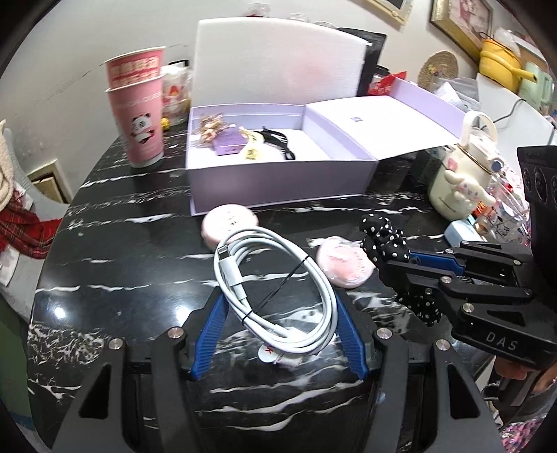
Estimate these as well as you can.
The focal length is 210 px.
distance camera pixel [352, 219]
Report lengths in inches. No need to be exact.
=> About 10in from the camera.
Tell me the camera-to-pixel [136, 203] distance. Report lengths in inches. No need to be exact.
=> Roughly 9in.
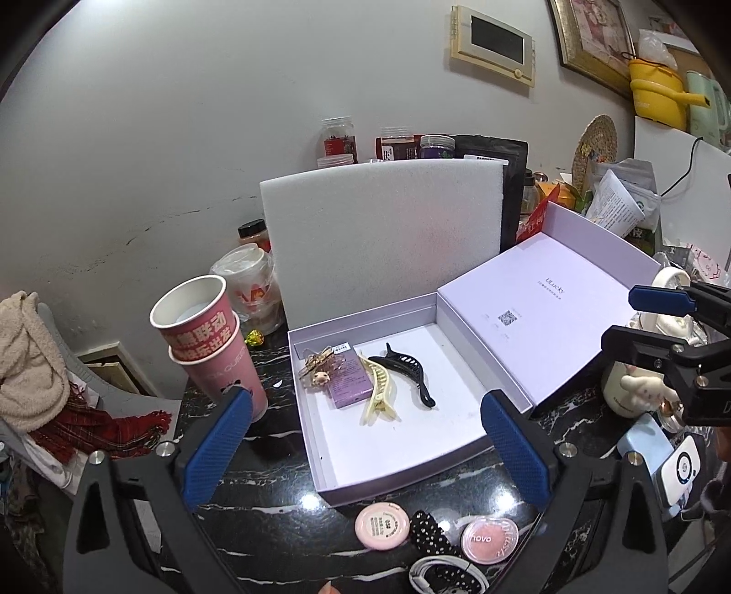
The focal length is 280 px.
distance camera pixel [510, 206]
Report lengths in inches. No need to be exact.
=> About 14in from the camera.
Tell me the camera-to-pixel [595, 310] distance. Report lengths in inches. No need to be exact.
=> Roughly 10in.
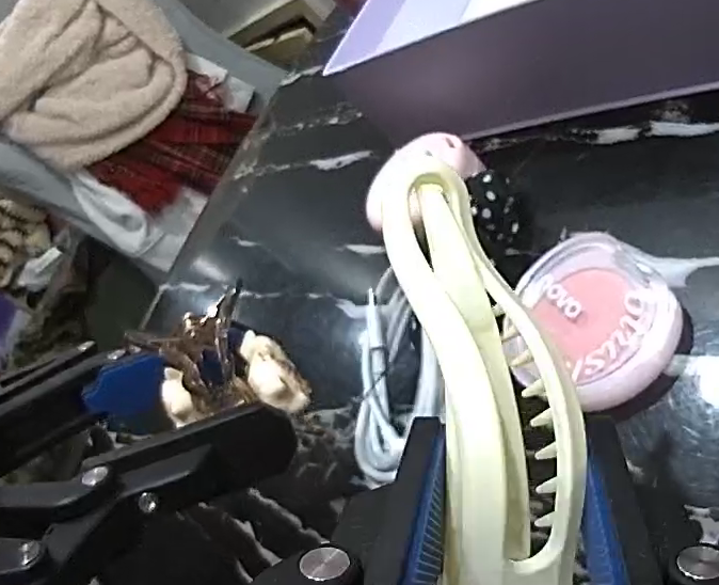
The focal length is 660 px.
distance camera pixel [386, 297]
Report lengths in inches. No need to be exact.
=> About 10in from the camera.
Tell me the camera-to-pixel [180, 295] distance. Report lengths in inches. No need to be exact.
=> Roughly 17in.
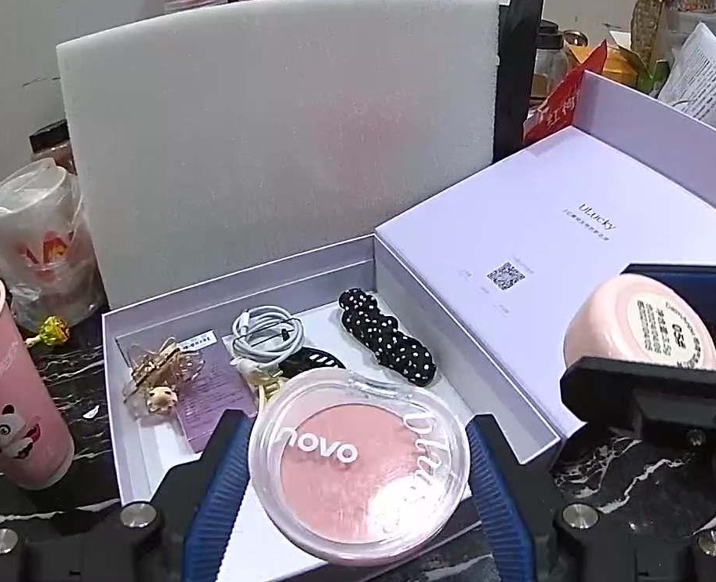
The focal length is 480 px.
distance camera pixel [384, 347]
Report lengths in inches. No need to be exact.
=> About 13in from the camera.
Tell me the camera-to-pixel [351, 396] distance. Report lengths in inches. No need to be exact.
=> Roughly 5in.
